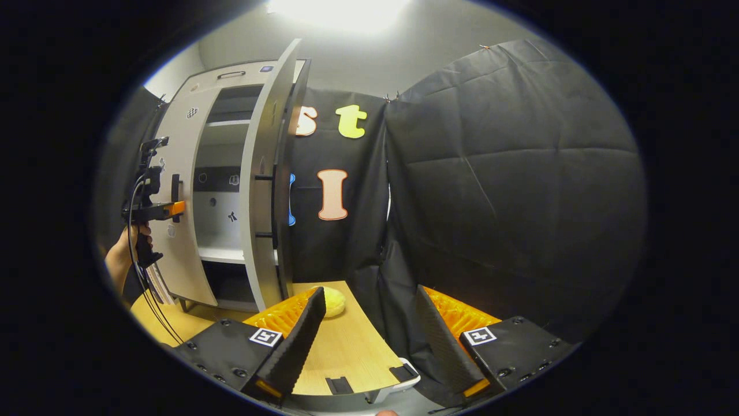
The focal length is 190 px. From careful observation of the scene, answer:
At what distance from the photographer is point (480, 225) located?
486 mm

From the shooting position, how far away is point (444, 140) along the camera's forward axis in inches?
23.45

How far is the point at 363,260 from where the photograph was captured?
998 mm

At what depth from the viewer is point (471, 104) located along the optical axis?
0.455m

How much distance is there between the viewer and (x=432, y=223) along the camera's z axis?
2.265ft

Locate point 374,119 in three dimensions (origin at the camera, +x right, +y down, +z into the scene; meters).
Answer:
(0.027, -0.653, 1.019)

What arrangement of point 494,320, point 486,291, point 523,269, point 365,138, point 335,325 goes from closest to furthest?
point 494,320 < point 523,269 < point 486,291 < point 335,325 < point 365,138

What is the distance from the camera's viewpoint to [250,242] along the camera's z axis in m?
0.216

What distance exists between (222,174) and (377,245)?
87.2 centimetres

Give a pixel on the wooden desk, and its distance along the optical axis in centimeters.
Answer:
(346, 352), 41.8 centimeters

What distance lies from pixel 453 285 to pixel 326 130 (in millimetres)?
1065

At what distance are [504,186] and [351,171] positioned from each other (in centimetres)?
76.4

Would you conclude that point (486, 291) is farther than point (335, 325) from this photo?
No

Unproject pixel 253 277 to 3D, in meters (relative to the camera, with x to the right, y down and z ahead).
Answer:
(-0.173, 0.110, 0.221)

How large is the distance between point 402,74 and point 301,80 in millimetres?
1106

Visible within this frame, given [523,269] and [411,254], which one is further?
[411,254]

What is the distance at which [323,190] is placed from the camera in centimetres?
94.0

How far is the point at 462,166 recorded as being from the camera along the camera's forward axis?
531 millimetres
